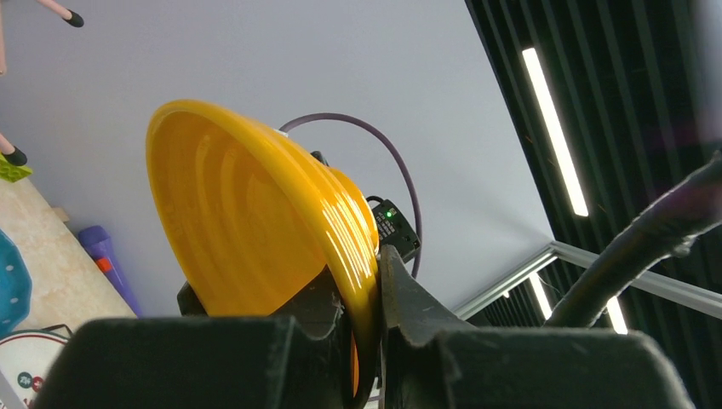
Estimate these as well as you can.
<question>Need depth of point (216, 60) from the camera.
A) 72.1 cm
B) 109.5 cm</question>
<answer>A) 72.1 cm</answer>
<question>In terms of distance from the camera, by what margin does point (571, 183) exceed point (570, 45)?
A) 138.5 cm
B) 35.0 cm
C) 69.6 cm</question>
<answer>B) 35.0 cm</answer>
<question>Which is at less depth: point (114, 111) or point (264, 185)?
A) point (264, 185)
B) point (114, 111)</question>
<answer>A) point (264, 185)</answer>
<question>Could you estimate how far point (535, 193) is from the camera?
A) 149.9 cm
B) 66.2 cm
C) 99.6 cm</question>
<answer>C) 99.6 cm</answer>
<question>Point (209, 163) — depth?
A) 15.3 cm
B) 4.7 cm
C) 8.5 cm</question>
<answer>A) 15.3 cm</answer>
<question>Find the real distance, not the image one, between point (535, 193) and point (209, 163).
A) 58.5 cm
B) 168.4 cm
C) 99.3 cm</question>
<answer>C) 99.3 cm</answer>
